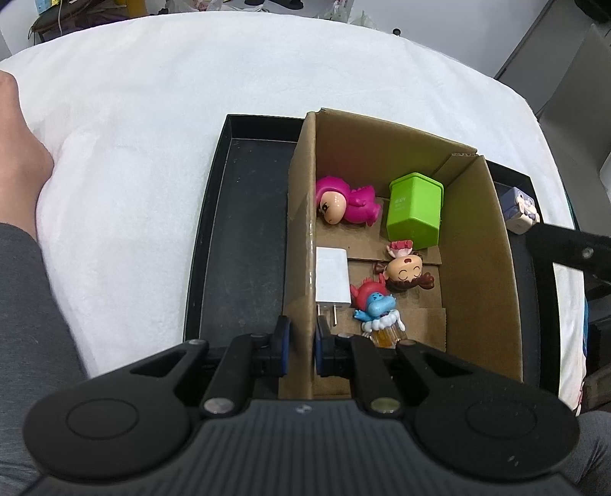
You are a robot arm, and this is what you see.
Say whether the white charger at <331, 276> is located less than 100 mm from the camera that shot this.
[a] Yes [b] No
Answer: b
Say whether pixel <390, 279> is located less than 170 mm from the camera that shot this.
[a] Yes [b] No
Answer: b
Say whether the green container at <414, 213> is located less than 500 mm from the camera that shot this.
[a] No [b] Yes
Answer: b
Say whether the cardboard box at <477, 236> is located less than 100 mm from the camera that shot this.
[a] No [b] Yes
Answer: a
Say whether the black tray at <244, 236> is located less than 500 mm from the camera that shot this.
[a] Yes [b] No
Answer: a
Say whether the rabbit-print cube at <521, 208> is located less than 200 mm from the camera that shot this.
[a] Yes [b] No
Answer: b
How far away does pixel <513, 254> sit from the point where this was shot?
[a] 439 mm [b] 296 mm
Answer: b
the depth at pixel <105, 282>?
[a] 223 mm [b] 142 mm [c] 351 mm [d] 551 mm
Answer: a
